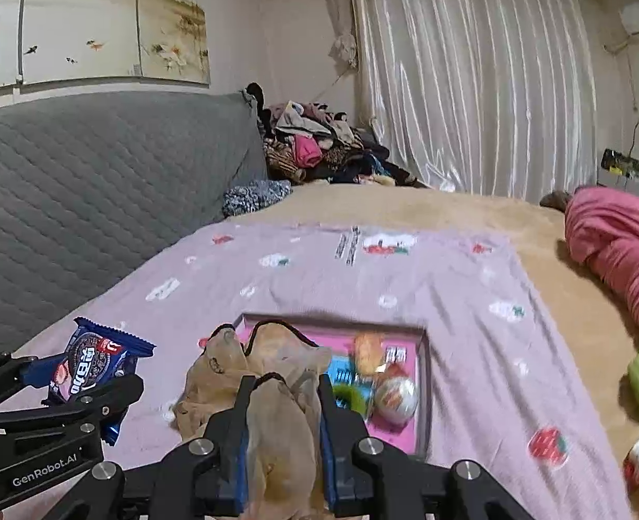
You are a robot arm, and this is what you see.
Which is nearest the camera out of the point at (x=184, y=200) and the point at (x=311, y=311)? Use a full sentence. Out of the point at (x=184, y=200) and the point at (x=311, y=311), closest to the camera is the point at (x=311, y=311).
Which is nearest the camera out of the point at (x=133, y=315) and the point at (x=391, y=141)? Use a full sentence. Out of the point at (x=133, y=315) and the point at (x=391, y=141), closest to the camera is the point at (x=133, y=315).
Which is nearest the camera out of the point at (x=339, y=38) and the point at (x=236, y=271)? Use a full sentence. Out of the point at (x=339, y=38) and the point at (x=236, y=271), closest to the camera is the point at (x=236, y=271).
